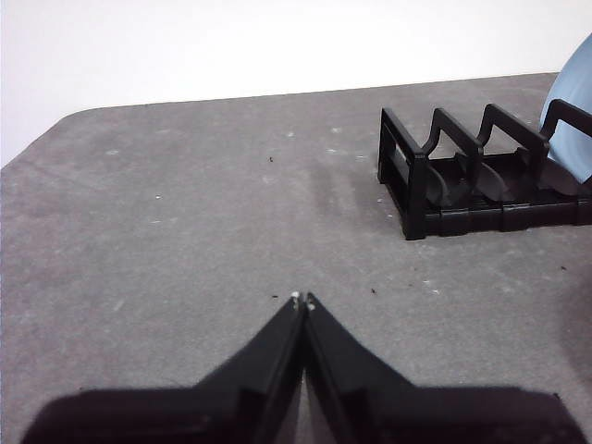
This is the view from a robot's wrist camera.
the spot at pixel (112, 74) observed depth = 72 centimetres.
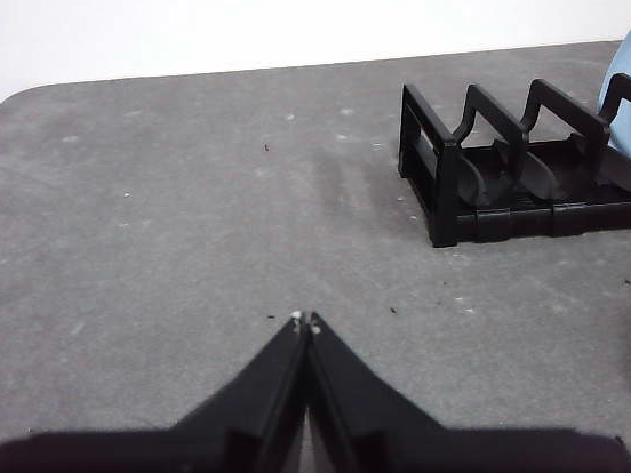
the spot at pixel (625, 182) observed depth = 39 centimetres.
